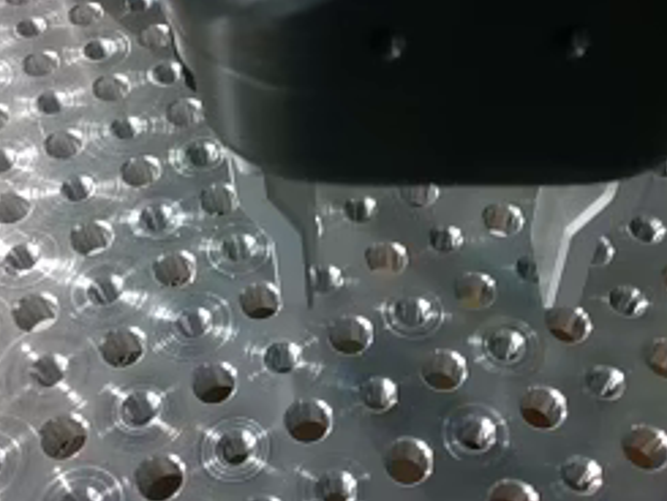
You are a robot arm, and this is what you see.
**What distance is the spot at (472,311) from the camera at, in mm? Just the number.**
170

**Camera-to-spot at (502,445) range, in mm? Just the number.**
154

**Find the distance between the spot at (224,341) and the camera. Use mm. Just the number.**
167

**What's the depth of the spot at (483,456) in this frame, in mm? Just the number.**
153

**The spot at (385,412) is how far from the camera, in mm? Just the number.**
159

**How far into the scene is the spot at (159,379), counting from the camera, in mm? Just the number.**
163

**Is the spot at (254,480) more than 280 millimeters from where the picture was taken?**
no

